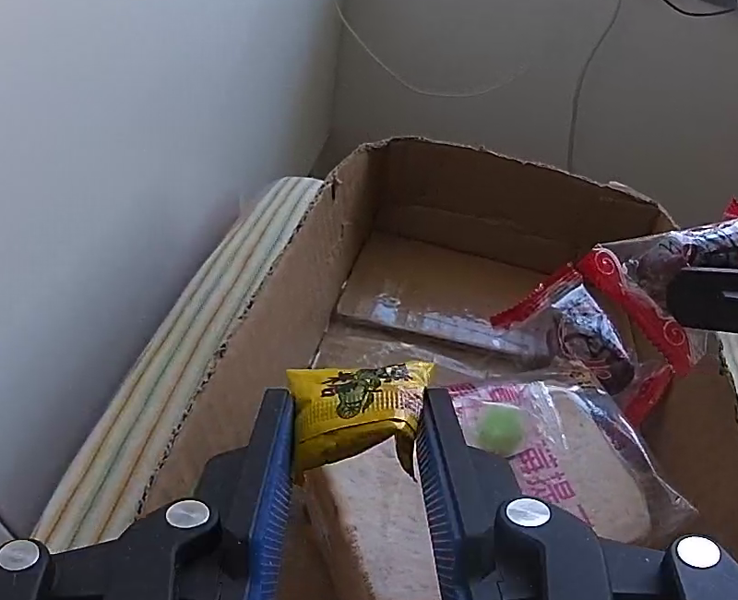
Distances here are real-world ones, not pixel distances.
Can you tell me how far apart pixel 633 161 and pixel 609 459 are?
0.58 meters

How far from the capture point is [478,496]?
83mm

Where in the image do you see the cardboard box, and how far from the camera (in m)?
(267, 294), 0.191 m

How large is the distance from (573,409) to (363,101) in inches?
22.22

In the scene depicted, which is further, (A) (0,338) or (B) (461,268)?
(B) (461,268)

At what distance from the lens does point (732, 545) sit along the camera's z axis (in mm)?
142

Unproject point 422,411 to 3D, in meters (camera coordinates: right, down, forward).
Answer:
(0.010, 0.021, 0.107)

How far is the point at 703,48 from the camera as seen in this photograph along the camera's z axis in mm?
537

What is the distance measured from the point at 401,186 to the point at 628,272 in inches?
6.20

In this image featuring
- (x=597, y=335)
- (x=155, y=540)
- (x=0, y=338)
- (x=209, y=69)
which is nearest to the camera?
(x=155, y=540)

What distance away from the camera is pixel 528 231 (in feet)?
1.01

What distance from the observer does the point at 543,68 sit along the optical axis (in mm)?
598

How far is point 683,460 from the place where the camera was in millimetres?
193

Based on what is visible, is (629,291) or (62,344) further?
(62,344)

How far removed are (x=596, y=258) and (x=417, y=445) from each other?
0.11 meters

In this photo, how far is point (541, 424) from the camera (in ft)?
0.57

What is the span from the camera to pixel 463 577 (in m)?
0.07

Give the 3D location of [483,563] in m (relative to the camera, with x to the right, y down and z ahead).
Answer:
(0.016, 0.037, 0.073)
